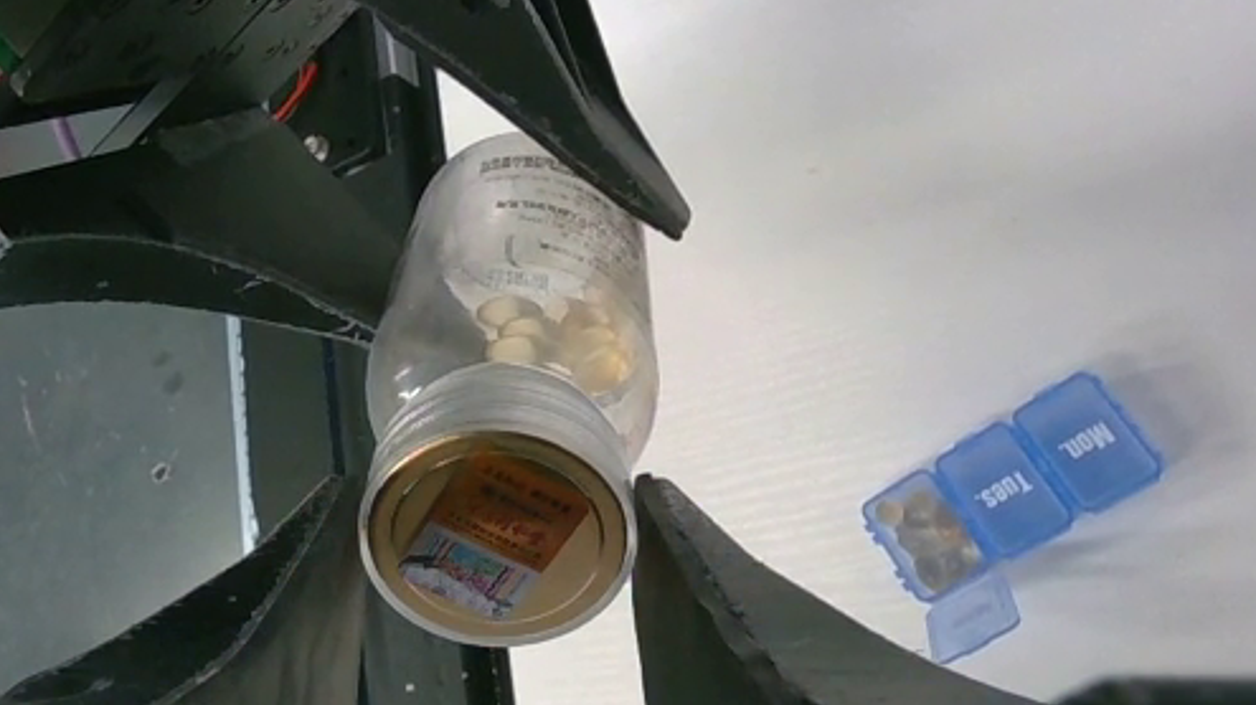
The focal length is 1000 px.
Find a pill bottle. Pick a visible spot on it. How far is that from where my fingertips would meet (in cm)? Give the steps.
Where the fingertips would meet: at (503, 499), depth ~ 14.9 cm
Pill bottle: at (513, 361), depth ~ 15.6 cm
Ahead = object depth - fingertip depth = 15.6 - 14.9 = 0.7 cm
Right of the fingertips ~ 0.2 cm
Down from the fingertips ~ -2.1 cm
Straight-line distance = sqrt(ahead**2 + right**2 + down**2) = sqrt(0.7**2 + 0.2**2 + (-2.1)**2) = 2.2 cm
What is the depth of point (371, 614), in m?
0.467
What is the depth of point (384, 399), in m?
0.168
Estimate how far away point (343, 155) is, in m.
0.510
